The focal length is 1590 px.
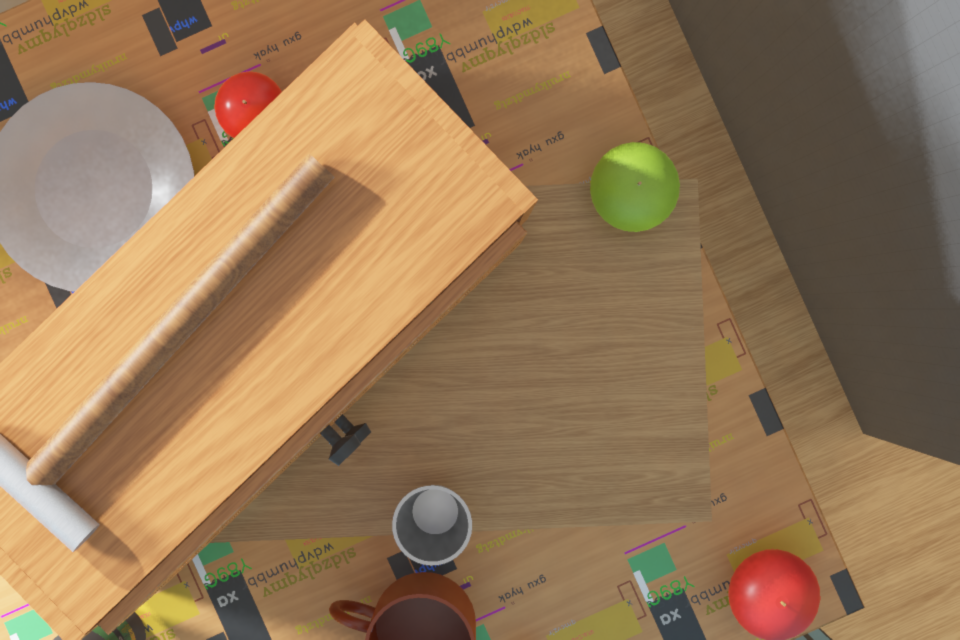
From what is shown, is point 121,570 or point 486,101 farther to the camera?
point 486,101

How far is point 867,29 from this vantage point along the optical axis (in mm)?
1458

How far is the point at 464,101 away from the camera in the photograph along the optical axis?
140.1cm

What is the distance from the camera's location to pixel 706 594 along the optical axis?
1.404m

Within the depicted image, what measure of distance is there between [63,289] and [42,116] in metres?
0.152

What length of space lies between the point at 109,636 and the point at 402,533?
0.253 meters

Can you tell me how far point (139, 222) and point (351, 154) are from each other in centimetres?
32.4

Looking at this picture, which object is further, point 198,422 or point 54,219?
point 54,219

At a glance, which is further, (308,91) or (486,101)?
(486,101)

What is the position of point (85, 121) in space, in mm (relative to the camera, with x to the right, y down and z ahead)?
(-345, -174, 1393)

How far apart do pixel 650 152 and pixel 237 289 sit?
39.1 cm

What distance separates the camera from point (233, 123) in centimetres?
135.1

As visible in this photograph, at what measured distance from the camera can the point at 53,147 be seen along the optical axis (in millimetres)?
1396

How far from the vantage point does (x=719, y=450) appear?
140.3 cm

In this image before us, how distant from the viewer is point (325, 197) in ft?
3.768

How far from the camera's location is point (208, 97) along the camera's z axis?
55.16 inches

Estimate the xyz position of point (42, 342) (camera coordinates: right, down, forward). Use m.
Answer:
(-0.316, 0.016, 1.149)
